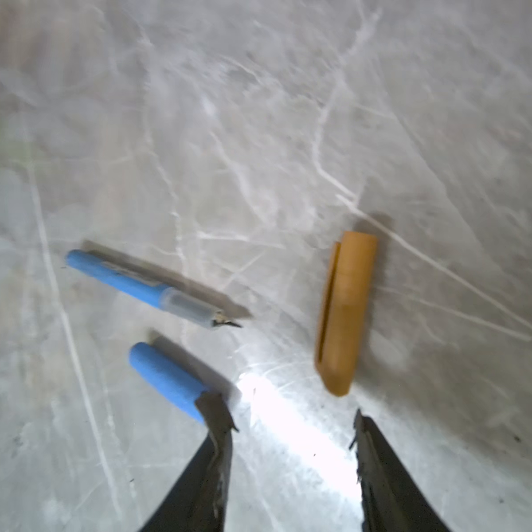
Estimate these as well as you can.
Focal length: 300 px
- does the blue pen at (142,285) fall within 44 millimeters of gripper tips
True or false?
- false
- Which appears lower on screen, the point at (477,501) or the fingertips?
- the point at (477,501)
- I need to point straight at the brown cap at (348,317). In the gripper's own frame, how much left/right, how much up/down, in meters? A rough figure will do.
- right: 0.02 meters and up: 0.02 meters
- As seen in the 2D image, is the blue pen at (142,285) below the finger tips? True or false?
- false
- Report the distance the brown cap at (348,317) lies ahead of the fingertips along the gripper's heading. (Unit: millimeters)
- 30 millimeters
